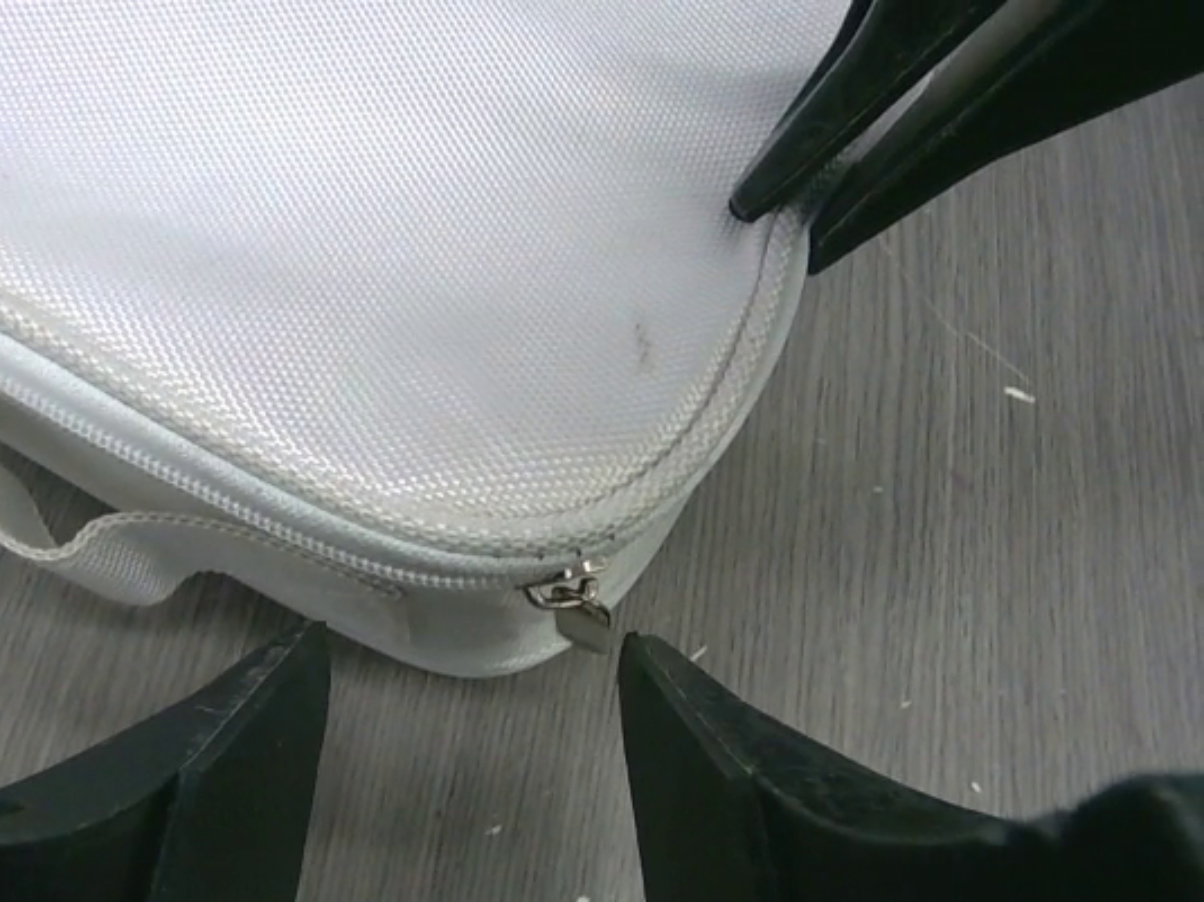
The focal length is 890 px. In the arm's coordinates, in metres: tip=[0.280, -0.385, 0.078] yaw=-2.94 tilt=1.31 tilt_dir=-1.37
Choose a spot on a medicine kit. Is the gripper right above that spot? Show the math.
Medicine kit: at (327, 271)
Where the gripper would land: (471, 644)
Error right in the image ≈ -0.023 m
Error up in the image ≈ 0.050 m
Image right, in the arm's axes = (cos(yaw), sin(yaw)) = (cos(-2.94), sin(-2.94)) = (-0.980, -0.200)
Image up, in the arm's axes = (-sin(yaw), cos(yaw)) = (0.200, -0.980)
Move = error right · image right + error up · image up = -0.023 · (-0.980, -0.200) + 0.050 · (0.200, -0.980) = (0.033, -0.044) m
New position = tip + move = (0.280, -0.385) + (0.033, -0.044) = (0.313, -0.429) m
Distance to move = √(0.033² + (-0.044)²) = 0.055 m
Lined up (within 0.02 m)? 0.055 ≥ 0.02, so no
